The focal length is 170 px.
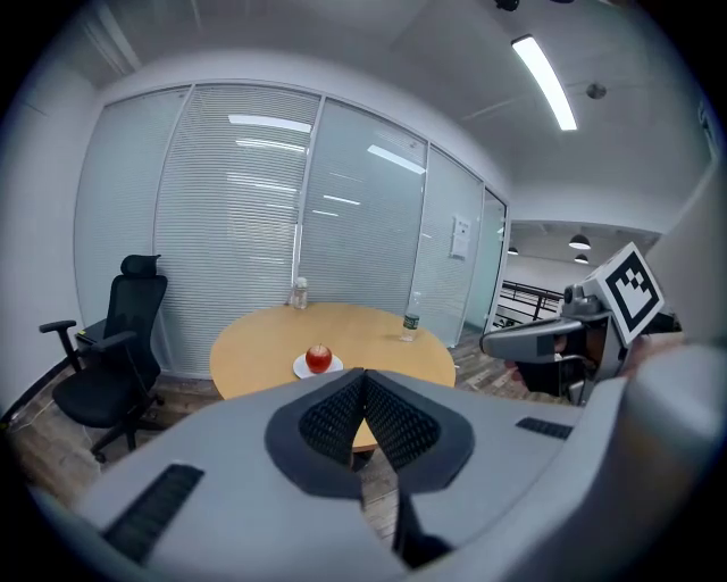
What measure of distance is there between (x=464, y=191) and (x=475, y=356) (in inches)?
79.13

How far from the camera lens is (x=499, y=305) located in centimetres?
293.3

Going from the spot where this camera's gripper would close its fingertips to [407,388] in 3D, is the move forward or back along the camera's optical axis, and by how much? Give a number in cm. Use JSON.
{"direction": "back", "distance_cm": 2.9}

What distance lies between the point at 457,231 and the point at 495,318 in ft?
7.537

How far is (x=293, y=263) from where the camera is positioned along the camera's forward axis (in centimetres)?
109.1

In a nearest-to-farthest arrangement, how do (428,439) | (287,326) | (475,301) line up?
1. (428,439)
2. (287,326)
3. (475,301)

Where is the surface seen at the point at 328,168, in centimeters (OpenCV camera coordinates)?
(-24.9, -85.3, 104.4)

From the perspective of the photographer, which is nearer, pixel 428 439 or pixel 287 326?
pixel 428 439

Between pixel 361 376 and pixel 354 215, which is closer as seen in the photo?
pixel 361 376

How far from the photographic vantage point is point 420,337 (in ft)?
2.533

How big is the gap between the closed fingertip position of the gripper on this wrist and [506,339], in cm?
13.9

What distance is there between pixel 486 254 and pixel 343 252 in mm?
2195

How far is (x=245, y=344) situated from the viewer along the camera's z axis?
1.708 feet

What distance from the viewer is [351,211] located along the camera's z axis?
1.186m

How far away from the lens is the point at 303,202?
3.375 ft

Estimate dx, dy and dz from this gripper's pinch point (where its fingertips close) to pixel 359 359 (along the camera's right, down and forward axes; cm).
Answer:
(-2.5, 18.2, 44.4)

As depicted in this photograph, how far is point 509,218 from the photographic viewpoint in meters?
2.298

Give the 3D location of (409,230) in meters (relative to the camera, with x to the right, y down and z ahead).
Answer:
(0.396, -0.529, 1.435)

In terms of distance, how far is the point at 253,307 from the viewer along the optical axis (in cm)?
102.8

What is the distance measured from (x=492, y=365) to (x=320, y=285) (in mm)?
2104

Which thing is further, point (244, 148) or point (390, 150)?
point (390, 150)

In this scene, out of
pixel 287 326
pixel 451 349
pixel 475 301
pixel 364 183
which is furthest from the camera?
pixel 475 301

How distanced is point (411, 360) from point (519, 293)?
12.022 ft

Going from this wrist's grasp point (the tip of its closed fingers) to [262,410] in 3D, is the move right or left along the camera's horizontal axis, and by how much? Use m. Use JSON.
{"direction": "left", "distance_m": 0.049}

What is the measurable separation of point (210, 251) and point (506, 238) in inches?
145.93

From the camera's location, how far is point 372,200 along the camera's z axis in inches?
48.59

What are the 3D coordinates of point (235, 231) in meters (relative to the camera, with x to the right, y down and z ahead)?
(-0.793, -0.364, 0.882)
